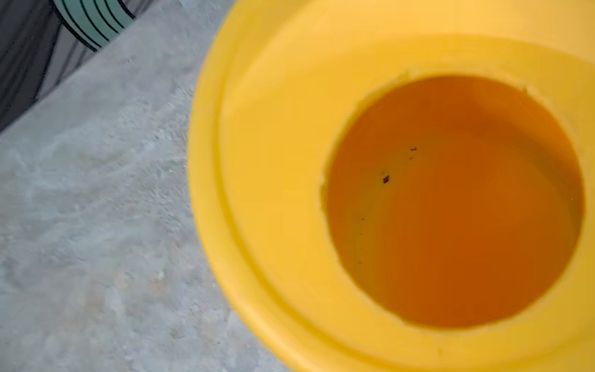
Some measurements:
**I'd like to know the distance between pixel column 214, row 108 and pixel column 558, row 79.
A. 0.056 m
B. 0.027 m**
A.

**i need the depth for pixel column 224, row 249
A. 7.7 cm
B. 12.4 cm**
A.

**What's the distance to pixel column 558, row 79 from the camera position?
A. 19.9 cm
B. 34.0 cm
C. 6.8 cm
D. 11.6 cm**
C.

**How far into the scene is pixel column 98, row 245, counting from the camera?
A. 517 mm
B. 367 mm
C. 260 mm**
B.

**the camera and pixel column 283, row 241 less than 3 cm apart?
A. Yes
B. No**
B.

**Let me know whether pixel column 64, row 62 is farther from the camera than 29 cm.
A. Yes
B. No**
A.

